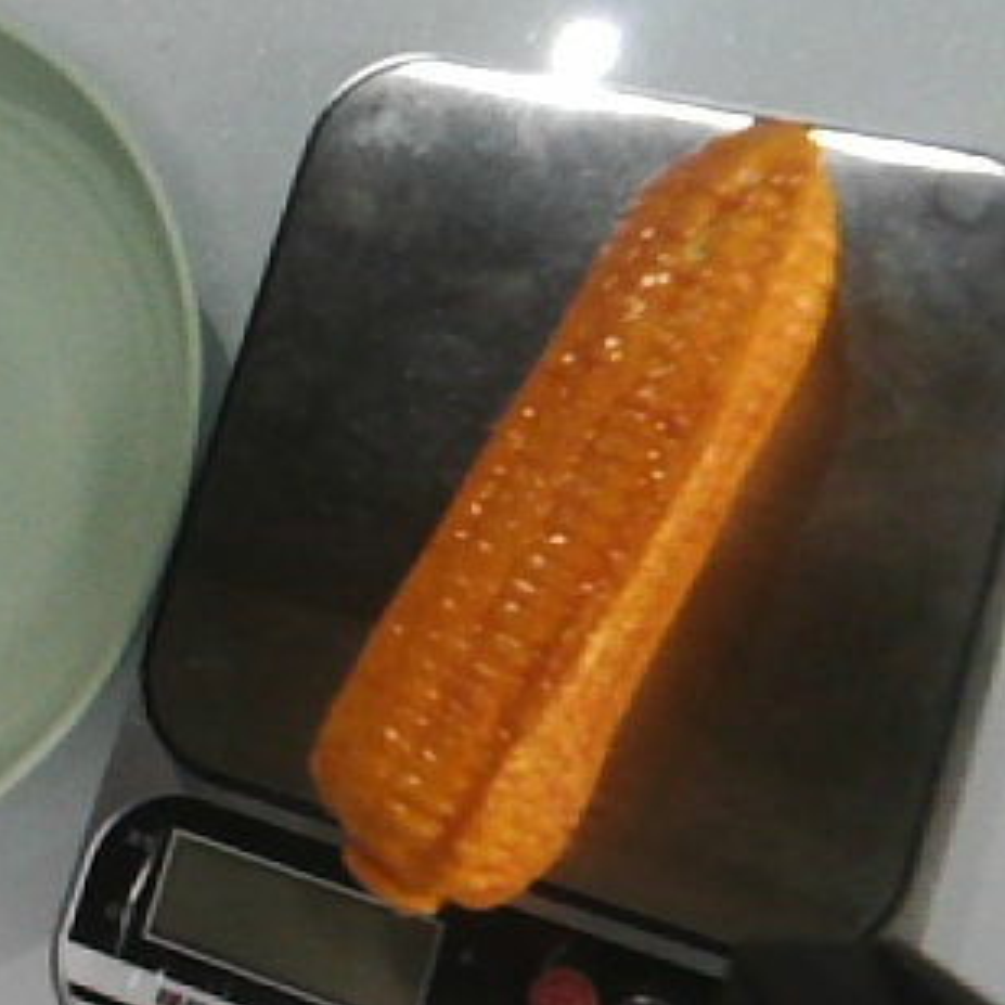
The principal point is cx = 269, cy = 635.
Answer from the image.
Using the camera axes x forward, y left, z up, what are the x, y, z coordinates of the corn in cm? (23.8, -3.2, -0.9)
